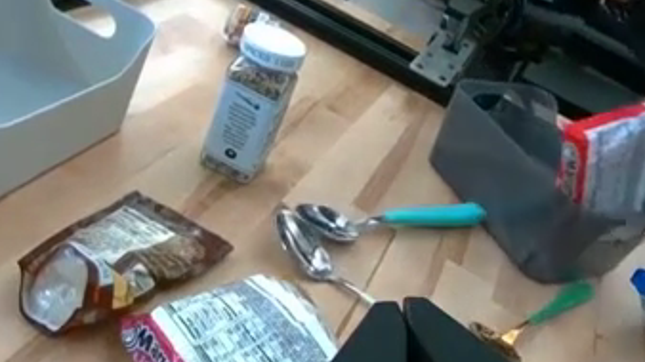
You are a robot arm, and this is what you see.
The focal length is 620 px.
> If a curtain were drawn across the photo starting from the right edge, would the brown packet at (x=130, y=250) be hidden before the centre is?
no
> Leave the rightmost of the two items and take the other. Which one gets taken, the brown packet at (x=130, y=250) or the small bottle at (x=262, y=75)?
the brown packet
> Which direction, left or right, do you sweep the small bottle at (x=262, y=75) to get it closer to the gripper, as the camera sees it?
right
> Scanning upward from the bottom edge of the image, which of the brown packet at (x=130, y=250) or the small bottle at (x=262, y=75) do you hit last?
the small bottle
